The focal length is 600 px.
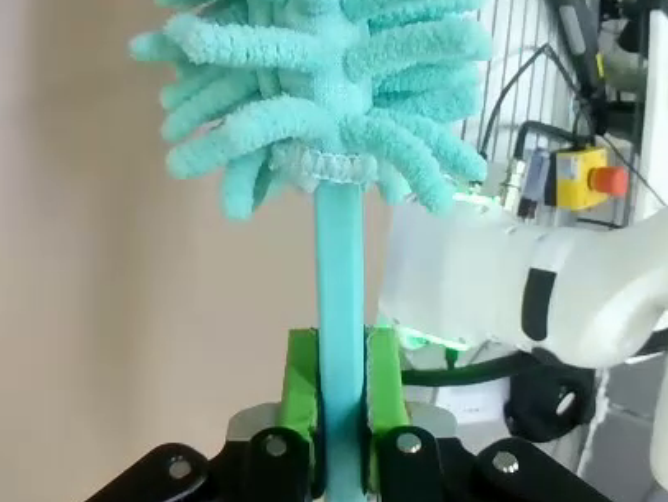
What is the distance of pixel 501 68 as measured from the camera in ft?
2.172

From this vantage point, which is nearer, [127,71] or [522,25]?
[127,71]

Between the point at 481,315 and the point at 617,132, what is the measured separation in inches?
17.86

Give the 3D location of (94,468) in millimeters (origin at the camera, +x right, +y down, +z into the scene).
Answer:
(-131, 121, 297)

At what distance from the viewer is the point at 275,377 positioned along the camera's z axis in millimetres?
364

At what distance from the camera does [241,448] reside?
0.112 meters

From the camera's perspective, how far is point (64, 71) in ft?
0.838

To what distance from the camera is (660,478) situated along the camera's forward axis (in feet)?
1.271

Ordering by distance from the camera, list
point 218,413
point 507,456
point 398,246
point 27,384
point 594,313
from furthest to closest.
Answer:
point 398,246
point 594,313
point 218,413
point 27,384
point 507,456

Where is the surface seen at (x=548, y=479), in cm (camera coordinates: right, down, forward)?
(3.8, 4.1, 9.6)

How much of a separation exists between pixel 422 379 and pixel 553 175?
1.110 ft

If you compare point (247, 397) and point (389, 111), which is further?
point (247, 397)

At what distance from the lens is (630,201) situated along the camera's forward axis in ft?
2.429

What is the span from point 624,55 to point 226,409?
0.750m

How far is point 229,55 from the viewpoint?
9.8cm

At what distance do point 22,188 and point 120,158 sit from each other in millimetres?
52

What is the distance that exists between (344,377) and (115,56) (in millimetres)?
218

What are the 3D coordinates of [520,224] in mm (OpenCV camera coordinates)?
(164, -22, 507)

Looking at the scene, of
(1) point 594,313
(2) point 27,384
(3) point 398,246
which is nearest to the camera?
(2) point 27,384

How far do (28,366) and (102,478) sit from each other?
8.0 cm

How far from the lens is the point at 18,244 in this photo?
257mm

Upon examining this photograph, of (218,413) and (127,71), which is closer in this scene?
(127,71)

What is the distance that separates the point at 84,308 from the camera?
0.283 m
